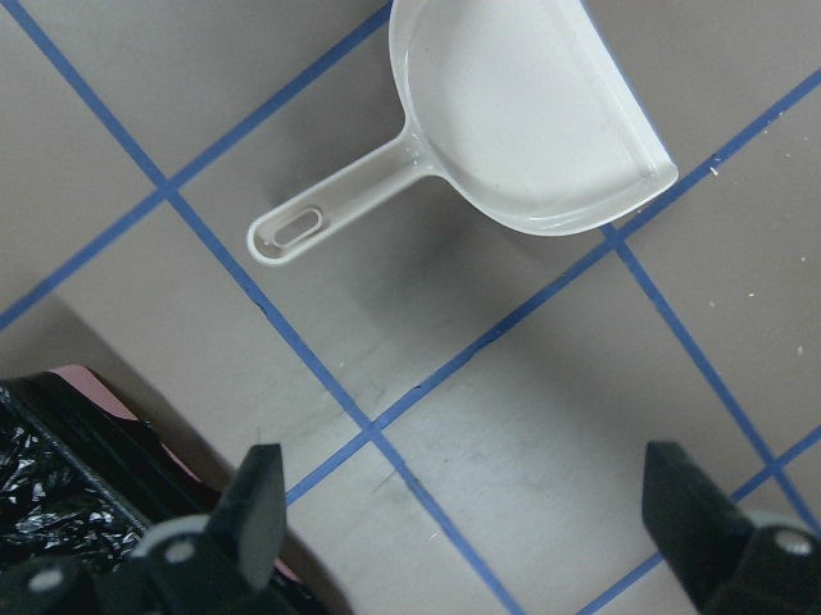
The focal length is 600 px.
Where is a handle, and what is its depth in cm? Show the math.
Pixel: (343, 197)
Edge pixels: (251, 253), (422, 148)
Size in the image = √((422 − 251)² + (253 − 148)²) = 201 px
Actual size ≈ 14.1 cm
Distance from the camera = focal length × actual size ÷ size in the image = 600 × 14.1 ÷ 201 = 42.1 cm
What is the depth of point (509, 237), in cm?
46.2
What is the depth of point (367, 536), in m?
0.485
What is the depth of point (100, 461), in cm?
37.8
